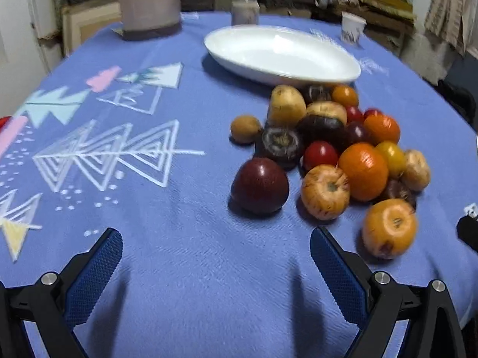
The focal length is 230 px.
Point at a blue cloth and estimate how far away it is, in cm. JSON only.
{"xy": [178, 265], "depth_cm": 13.8}
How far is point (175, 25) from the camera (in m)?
0.490
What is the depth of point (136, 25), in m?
0.452
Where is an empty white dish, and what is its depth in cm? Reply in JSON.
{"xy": [283, 55], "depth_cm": 38.0}
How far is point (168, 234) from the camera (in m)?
0.154
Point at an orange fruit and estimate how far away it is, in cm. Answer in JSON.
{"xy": [389, 233], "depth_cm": 11.8}
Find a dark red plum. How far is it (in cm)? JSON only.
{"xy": [260, 185], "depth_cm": 14.7}
